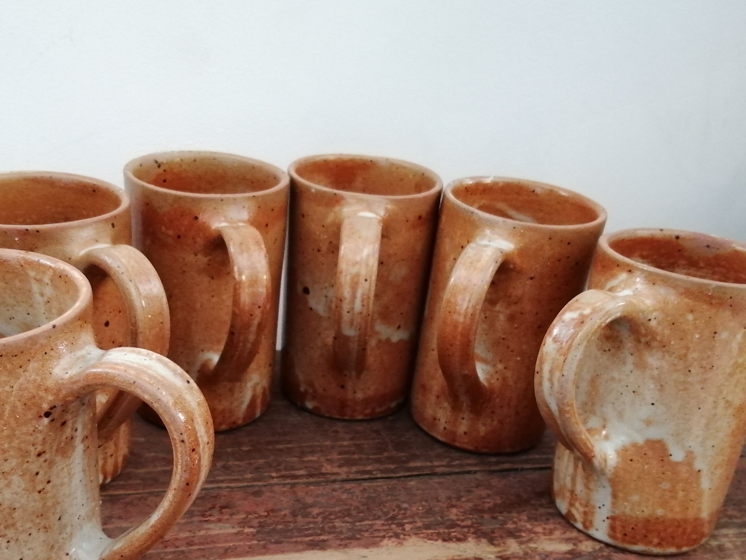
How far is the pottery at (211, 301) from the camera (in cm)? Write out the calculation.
Endpoints: (218, 152), (218, 431)
True size: about 14.0 cm
Apparent size = 431 - 152 = 279 px
Focal length: about 760 px
Distance = focal length * true size / apparent size = 760 * 14.0 / 279 = 38.1 cm
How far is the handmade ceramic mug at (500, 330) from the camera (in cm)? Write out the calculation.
Endpoints: (529, 180), (476, 451)
True size: about 14.1 cm
Apparent size = sqrt((529 - 476)^2 + (451 - 180)^2) = 276 px
Distance = focal length * true size / apparent size = 760 * 14.1 / 276 = 38.8 cm
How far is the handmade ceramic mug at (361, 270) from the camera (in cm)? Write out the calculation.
Endpoints: (366, 155), (351, 419)
True size: about 14.1 cm
Apparent size = sqrt((366 - 351)^2 + (419 - 155)^2) = 264 px
Distance = focal length * true size / apparent size = 760 * 14.1 / 264 = 40.6 cm
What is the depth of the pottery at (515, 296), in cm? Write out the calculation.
Endpoints: (528, 179), (473, 450)
True size: about 14.1 cm
Apparent size = sqrt((528 - 473)^2 + (450 - 179)^2) = 277 px
Distance = focal length * true size / apparent size = 760 * 14.1 / 277 = 38.7 cm
